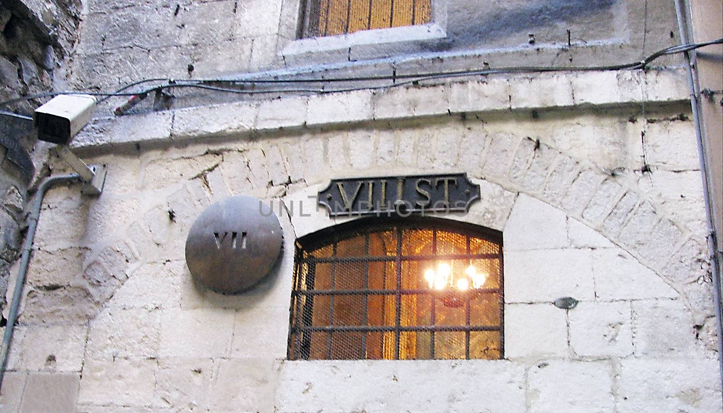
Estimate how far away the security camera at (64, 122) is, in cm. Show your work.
Edge pixels: (33, 116), (92, 116)
True size ≈ 31.4 cm
Apparent size = 92 − 33 = 59 px
Focal length ≈ 680 px
Depth = focal length × true size / apparent size = 680 × 31.4 / 59 = 361.9 cm
